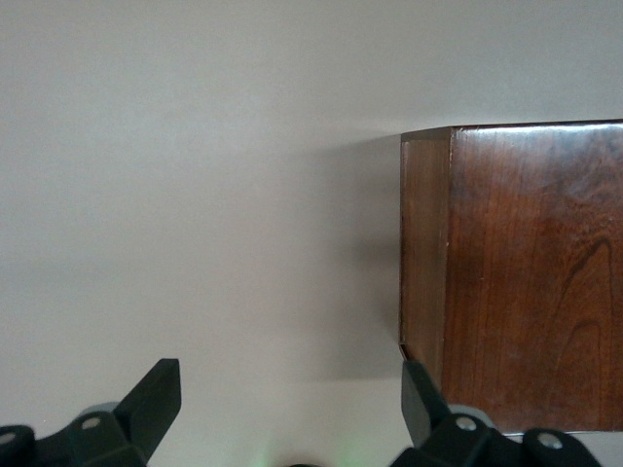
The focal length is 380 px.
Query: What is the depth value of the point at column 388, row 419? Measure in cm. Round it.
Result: 67 centimetres.
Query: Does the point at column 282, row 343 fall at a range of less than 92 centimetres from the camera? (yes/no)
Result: Yes.
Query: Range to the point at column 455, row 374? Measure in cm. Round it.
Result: 41 centimetres.
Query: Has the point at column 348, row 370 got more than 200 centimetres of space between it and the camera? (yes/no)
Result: No.
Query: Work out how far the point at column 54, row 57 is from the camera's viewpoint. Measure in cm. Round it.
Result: 54 centimetres.
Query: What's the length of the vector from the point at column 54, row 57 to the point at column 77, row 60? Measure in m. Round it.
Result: 0.03 metres.
